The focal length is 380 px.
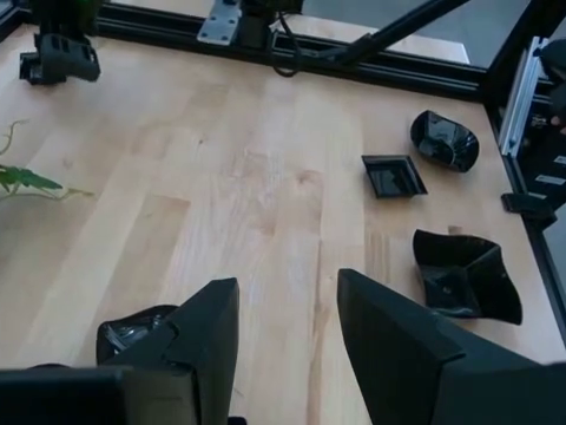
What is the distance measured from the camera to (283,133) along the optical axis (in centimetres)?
48.6

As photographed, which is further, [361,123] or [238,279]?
[361,123]

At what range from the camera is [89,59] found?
0.383m

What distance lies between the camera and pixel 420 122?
1.652 ft

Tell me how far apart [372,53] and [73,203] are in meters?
0.446

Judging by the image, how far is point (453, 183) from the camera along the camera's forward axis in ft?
1.565

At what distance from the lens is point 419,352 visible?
0.065 metres

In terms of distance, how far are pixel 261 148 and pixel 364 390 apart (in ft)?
1.300

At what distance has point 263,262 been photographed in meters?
0.368

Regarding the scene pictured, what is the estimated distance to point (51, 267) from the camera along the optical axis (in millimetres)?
328

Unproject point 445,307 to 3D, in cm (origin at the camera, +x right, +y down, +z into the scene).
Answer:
(14.8, 8.7, 36.2)

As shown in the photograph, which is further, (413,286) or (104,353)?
(413,286)

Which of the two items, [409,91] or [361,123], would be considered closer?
[361,123]

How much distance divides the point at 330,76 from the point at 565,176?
42.0 cm

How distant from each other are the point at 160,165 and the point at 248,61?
0.247 metres

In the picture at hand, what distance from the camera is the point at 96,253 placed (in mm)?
343

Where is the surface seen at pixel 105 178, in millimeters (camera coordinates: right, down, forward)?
(-193, -37, 399)

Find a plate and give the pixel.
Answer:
(135, 337)
